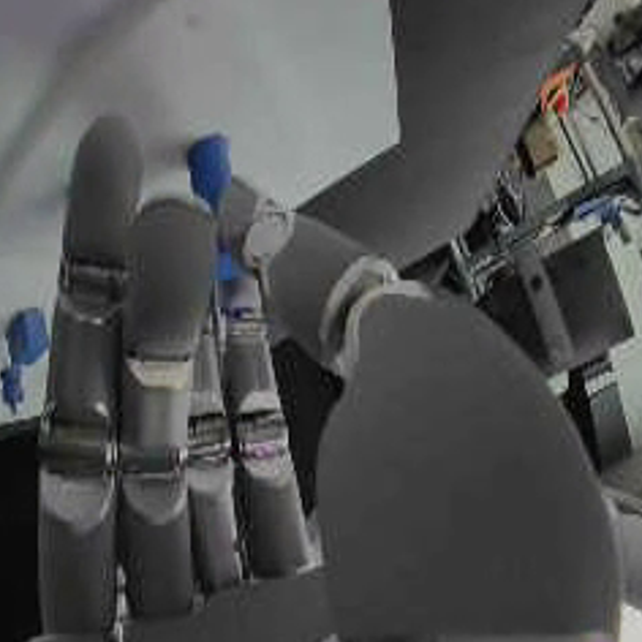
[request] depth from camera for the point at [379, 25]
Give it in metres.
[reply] ~0.122 m
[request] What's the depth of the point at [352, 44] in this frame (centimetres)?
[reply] ~12.5 cm
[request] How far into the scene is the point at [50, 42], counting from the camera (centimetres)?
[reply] ~6.6 cm
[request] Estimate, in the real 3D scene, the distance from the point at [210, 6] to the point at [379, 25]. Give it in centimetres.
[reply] ~6.6 cm
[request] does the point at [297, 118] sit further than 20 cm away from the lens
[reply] no
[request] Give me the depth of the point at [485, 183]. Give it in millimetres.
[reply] ~395 mm
